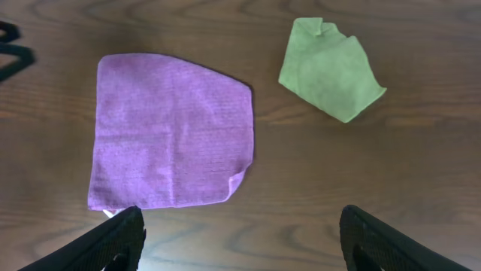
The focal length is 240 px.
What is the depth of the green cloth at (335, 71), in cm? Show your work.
Actual span ≈ 20.0 cm
Edge pixels: (289, 43), (377, 97)
Span in the image = √((377 - 289)² + (97 - 43)²) = 103 px
Distance = focal length · actual span / span in the image = 240 · 20.0 / 103 = 46.6 cm
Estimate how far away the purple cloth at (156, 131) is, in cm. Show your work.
Actual span ≈ 29.0 cm
Edge pixels: (95, 131), (252, 131)
Span in the image = 252 - 95 = 157 px
Distance = focal length · actual span / span in the image = 240 · 29.0 / 157 = 44.3 cm
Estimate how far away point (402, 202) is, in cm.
42.8
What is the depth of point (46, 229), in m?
0.41
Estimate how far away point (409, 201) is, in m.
0.43
